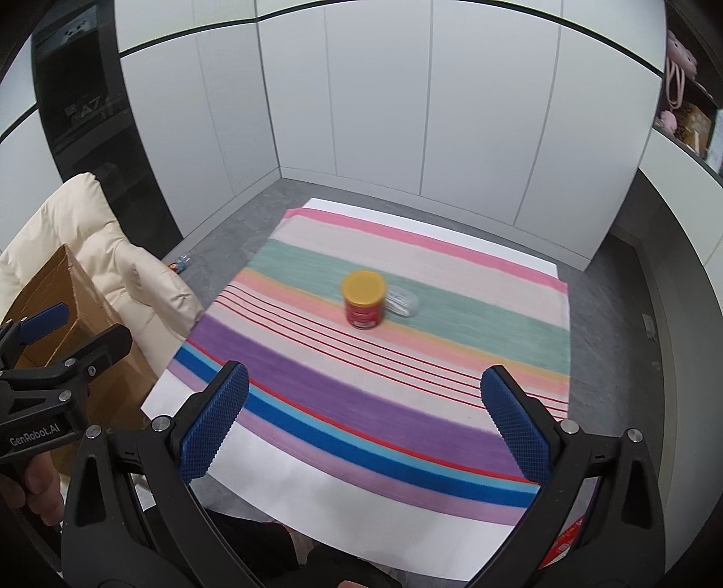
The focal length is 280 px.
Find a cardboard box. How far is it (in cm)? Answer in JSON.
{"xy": [134, 384], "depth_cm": 27.7}
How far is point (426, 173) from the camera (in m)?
1.163
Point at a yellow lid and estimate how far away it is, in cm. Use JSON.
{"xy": [365, 288], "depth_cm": 34.6}
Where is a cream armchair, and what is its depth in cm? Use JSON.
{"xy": [154, 303], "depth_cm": 40.3}
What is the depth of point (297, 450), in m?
0.271
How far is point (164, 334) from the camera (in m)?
0.424
